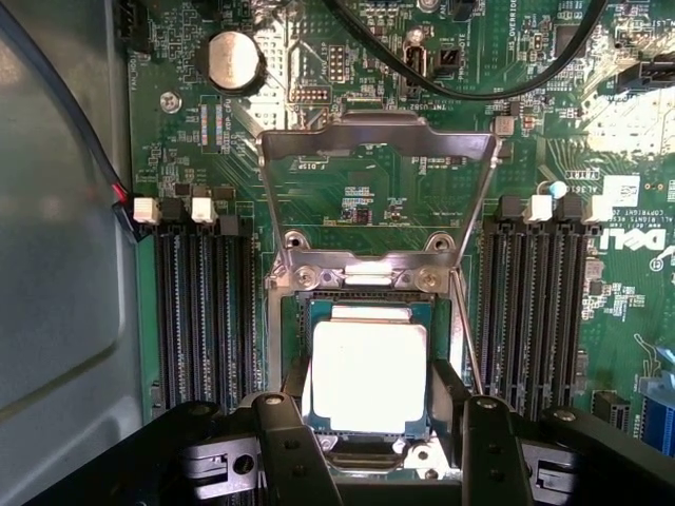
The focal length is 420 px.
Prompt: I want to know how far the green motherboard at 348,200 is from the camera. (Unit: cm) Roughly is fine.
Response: ~16 centimeters

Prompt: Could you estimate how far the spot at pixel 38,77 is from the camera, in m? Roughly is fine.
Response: ~0.11 meters

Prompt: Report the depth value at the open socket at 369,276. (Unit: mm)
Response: ~154 millimeters

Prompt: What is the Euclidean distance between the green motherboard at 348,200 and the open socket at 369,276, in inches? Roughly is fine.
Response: ~1 inch

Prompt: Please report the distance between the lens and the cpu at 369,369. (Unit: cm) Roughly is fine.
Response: ~15 centimeters

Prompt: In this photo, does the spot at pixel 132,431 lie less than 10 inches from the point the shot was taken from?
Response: yes

